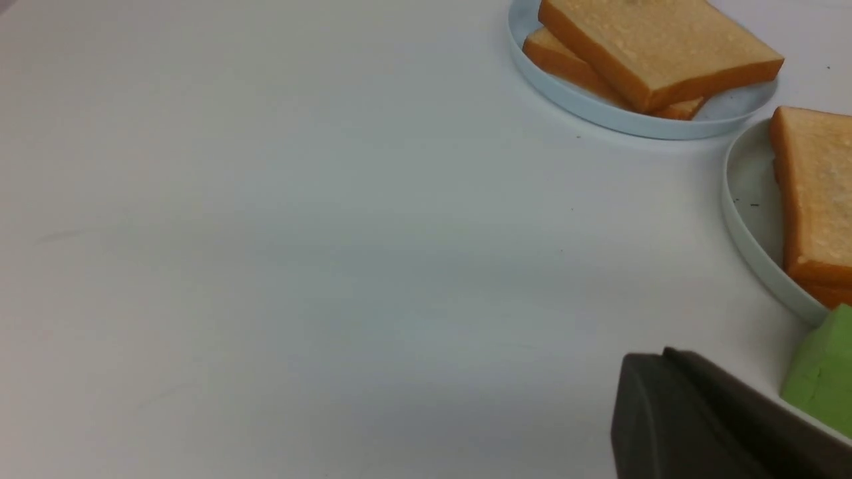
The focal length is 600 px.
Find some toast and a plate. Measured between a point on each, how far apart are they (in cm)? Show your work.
Toast: pixel (673, 54), depth ≈ 37.1 cm
Plate: pixel (749, 187), depth ≈ 34.6 cm
Gap across the image ≈ 9.1 cm
Depth gap = 37.1 - 34.6 = 2.5 cm
Distance = √(gap across the image² + depth gap²) = √(9.1² + 2.5²) = 9.4 cm
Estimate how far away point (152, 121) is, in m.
0.33
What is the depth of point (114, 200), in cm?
28.8
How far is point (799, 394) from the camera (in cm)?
24.8
